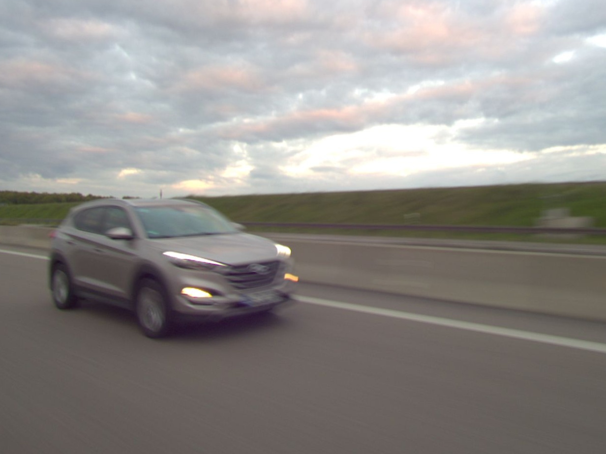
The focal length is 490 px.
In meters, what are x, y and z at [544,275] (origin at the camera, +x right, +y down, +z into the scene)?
(3.30, 0.65, 6.57)

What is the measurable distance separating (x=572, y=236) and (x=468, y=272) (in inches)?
898

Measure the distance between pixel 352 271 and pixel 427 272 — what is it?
1510 millimetres

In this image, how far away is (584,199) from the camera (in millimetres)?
27616

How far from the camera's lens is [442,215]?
1288 inches

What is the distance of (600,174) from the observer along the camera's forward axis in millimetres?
27845

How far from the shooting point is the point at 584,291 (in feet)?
20.5

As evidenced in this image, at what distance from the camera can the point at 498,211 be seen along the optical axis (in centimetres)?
3023

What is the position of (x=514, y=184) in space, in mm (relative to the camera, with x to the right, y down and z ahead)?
(14532, -2870, 32889)

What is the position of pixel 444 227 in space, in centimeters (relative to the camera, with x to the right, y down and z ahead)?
(925, 2, 3160)

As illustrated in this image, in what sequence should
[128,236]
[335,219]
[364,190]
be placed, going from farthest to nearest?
[364,190] > [335,219] > [128,236]

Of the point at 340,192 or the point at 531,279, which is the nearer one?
the point at 531,279

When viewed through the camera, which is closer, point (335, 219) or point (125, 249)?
point (125, 249)

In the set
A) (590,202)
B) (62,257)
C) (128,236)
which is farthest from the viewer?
(590,202)

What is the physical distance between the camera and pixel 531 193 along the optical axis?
30.2m

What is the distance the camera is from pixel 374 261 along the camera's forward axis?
8.65 m

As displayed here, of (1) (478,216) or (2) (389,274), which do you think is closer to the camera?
(2) (389,274)

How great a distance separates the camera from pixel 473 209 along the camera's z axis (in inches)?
1248

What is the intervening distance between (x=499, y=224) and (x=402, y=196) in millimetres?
9708

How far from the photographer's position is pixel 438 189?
36.3 m

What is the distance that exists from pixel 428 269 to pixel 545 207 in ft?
79.5

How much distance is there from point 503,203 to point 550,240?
6582 millimetres

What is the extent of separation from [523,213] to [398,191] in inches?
457
